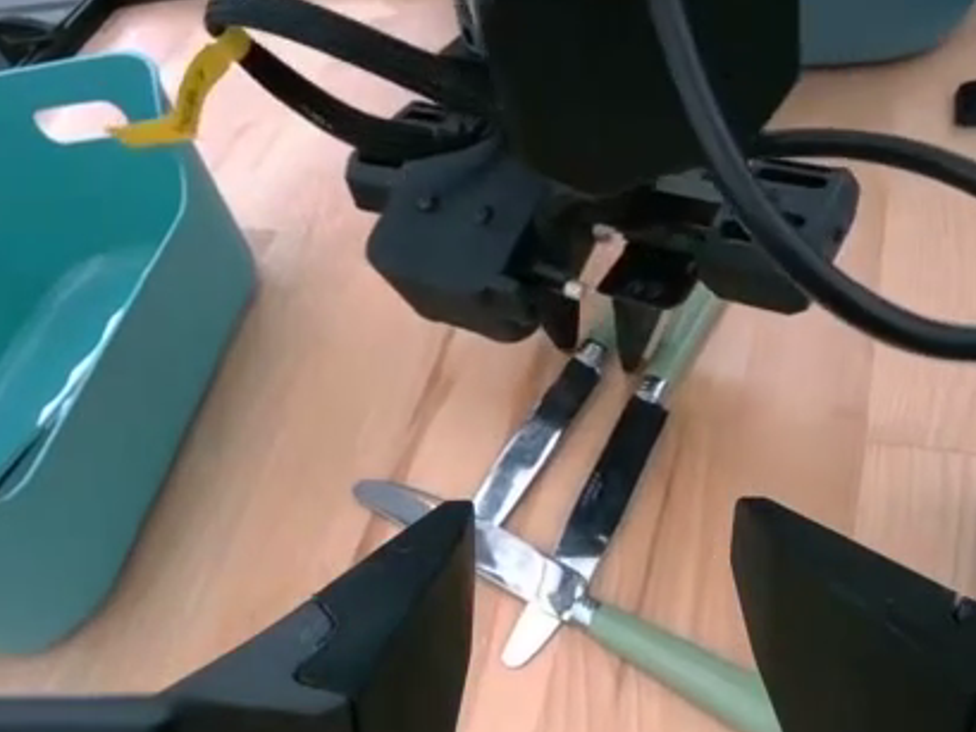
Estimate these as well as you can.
| finger alignment to the knife @ x=717, y=683 (mm; positive means right and up) | 52, -118 |
| TCP approach distance the knife @ x=717, y=683 (mm) | 112 |
